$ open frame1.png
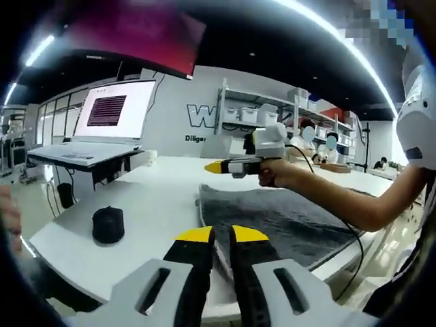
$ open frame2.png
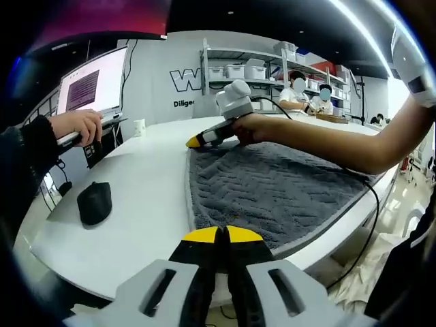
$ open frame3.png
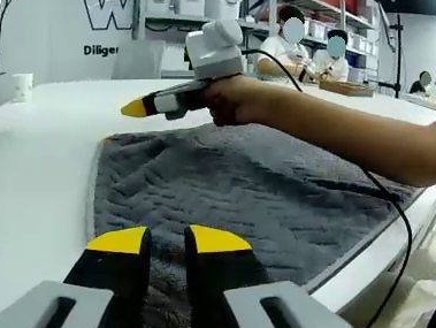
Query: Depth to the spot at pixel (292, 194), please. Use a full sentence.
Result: Measured from the camera, the spot at pixel (292, 194) is 0.247 m away.
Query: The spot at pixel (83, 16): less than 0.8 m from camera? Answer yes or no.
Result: no
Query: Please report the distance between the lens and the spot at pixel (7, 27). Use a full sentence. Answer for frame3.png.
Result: Looking through the camera, the spot at pixel (7, 27) is about 1.488 m away.
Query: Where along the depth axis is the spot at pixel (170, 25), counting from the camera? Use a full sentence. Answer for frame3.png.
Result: The spot at pixel (170, 25) appears at a camera distance of 2.539 m.
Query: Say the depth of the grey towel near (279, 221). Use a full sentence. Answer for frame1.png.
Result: Relative to the camera, the grey towel near (279, 221) sits at a depth of 0.266 m.
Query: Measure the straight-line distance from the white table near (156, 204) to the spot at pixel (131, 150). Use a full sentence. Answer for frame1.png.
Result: As the crow flies, the white table near (156, 204) to the spot at pixel (131, 150) is 0.158 m.
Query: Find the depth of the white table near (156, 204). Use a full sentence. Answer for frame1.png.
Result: Looking through the camera, the white table near (156, 204) is about 0.316 m away.
